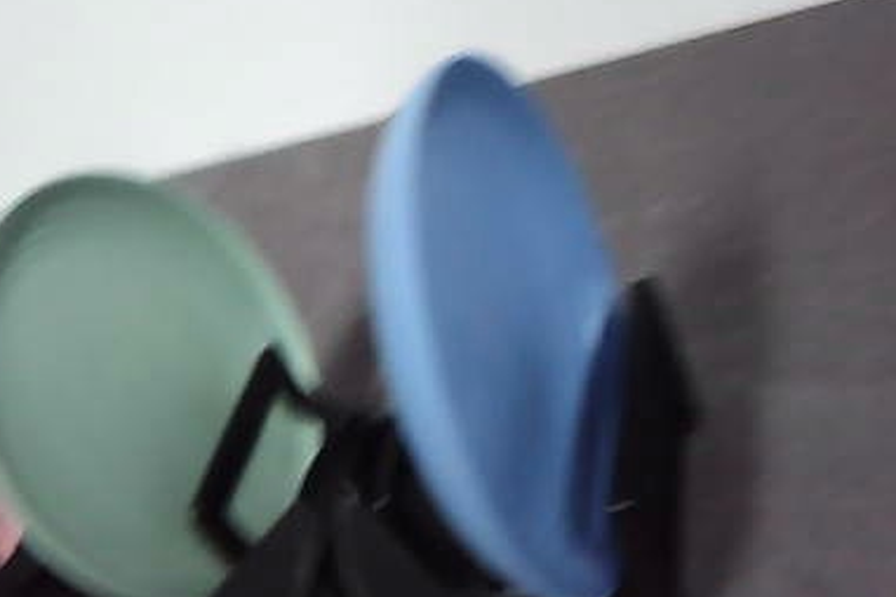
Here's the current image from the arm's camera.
Input: What's the approach-axis offset to the blue plate at column 492, row 276 from the fingertips in centimeters?
Output: 27.7cm.
Input: Sideways, where's the green plate at column 116, row 311 compared to the fingertips in centimeters?
Output: 9.3cm to the left.
Input: left or right of the gripper, the blue plate at column 492, row 276?
Output: Right.
Input: How far does the hand need to go straight ahead to be even with the green plate at column 116, row 311 in centimeters?
Output: 34.1cm.
